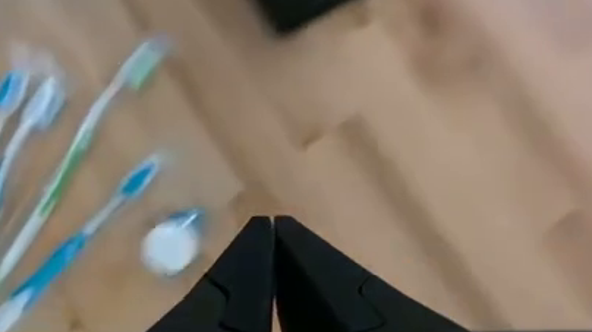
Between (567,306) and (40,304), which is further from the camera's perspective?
(567,306)

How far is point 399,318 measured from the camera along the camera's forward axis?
6.5cm

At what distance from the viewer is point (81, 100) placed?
29.8 cm

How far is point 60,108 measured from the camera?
0.295 metres

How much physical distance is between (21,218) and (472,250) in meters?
0.289

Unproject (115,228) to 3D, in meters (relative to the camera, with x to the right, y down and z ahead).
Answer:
(-0.116, 0.040, 0.293)

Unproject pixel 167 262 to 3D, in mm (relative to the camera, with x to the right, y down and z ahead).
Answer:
(-81, 61, 295)

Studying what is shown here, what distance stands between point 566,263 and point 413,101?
0.141 metres

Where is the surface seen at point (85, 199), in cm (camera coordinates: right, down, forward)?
(-13.5, 2.2, 29.3)

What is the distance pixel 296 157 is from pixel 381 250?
0.264 feet

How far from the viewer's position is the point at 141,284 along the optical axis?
0.294 meters

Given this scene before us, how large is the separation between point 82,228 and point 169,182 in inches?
2.46

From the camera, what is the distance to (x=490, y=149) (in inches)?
12.78

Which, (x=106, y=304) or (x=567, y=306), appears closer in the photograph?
(x=106, y=304)

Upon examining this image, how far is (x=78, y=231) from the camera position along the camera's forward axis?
0.952 ft

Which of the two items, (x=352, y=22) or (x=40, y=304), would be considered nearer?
(x=40, y=304)

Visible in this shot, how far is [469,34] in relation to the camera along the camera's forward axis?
12.92 inches

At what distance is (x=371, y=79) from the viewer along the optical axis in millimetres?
320

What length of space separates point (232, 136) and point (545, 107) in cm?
20.4

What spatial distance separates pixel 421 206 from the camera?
1.043 ft

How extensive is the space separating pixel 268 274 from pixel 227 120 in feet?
0.782
